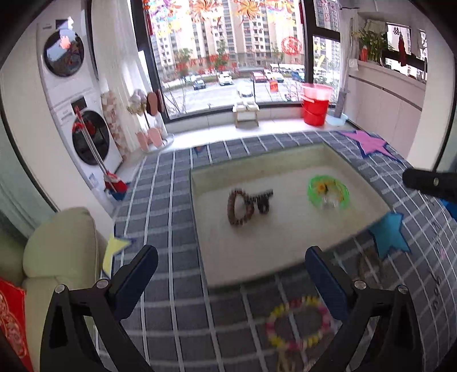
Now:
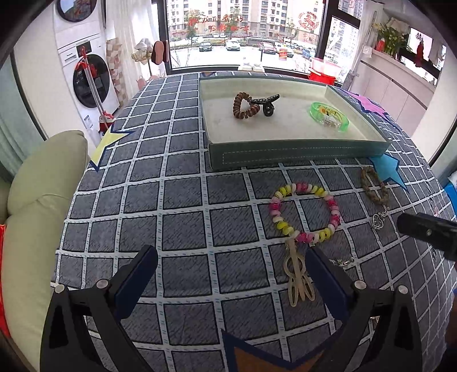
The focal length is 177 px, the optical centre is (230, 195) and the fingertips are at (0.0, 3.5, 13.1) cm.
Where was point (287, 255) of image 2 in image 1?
[279, 362]
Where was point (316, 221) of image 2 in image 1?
[307, 329]
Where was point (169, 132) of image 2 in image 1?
[169, 247]
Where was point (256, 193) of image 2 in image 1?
[254, 313]
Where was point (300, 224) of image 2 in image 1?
[292, 335]
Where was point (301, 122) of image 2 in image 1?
[298, 213]
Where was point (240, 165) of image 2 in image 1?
[238, 284]
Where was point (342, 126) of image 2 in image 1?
[342, 202]
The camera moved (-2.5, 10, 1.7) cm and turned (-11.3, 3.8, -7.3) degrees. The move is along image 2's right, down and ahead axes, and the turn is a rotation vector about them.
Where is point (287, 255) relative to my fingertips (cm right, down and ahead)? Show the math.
Match in image 1: (279, 362)
Lens distortion: too large to triangulate
Depth by eye ≈ 13.2 cm
Right of the camera ≈ 4.6 cm
Down from the camera ≈ 4.8 cm
Offset = (right, down, depth) - fingertips = (4.6, 4.8, 13.2) - (0.0, 3.5, 13.1) = (4.6, 1.3, 0.1) cm
If I closed now, would that point be between the fingertips? maybe
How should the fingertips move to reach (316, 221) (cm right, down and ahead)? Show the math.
Match in image 1: (307, 329)
Lens distortion: too large to triangulate
Depth by eye ≈ 15.0 cm
Right of the camera ≈ 8.0 cm
Down from the camera ≈ 2.4 cm
Offset = (right, down, depth) - fingertips = (8.0, 2.4, 15.0) - (0.0, 3.5, 13.1) = (8.0, -1.1, 1.9) cm
If I closed now, would that point be between the fingertips? no
